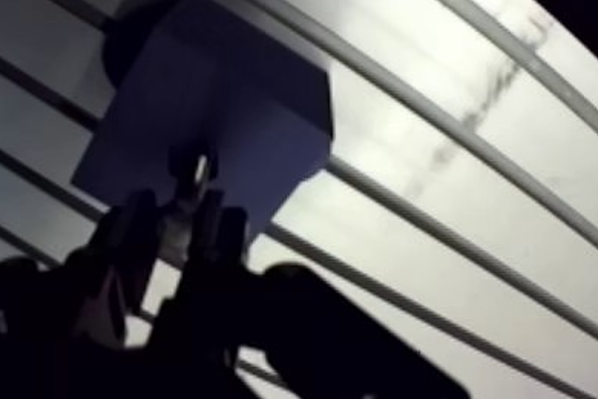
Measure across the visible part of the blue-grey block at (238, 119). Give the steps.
Actual size ≈ 7.9 cm
Edge pixels: (116, 89), (331, 142)
Size in pixels = √((331 − 116)² + (142 − 89)²) = 221 px
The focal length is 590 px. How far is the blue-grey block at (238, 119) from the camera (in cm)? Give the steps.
Depth = focal length × actual size / size in pixels = 590 × 7.9 / 221 = 21.1 cm
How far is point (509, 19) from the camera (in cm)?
25.3
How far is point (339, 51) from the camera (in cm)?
27.1
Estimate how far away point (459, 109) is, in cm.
27.5
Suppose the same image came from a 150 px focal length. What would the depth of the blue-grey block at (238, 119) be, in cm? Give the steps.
Depth = focal length × actual size / size in pixels = 150 × 7.9 / 221 = 5.4 cm
